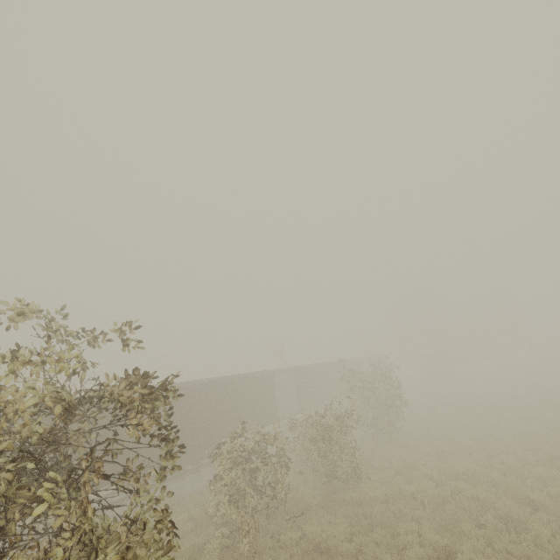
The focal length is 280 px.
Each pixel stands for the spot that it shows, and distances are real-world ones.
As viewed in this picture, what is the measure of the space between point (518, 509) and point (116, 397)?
11673 mm

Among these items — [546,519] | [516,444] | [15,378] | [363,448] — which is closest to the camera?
[15,378]

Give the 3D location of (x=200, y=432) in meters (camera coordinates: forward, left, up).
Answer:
(16.44, 4.65, -8.96)

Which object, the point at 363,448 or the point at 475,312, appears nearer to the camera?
the point at 363,448

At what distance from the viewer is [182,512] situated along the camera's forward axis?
11.8 metres

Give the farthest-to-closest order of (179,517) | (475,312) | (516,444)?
(475,312), (516,444), (179,517)

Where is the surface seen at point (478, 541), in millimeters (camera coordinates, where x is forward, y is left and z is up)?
(7258, -5137, -6770)

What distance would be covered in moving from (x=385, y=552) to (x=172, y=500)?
31.5ft

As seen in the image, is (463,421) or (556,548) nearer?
(556,548)

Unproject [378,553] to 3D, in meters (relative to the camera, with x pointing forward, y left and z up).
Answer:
(7.72, -2.71, -7.54)

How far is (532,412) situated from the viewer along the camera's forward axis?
18500mm

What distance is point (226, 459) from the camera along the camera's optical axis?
10.1 meters

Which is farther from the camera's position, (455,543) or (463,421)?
(463,421)

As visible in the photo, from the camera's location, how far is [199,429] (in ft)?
54.0

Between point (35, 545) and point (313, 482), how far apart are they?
1241cm

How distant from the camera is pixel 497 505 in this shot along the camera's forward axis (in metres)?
8.95

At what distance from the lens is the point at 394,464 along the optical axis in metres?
13.6

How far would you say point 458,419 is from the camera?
20.3 m

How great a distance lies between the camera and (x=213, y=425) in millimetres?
17203
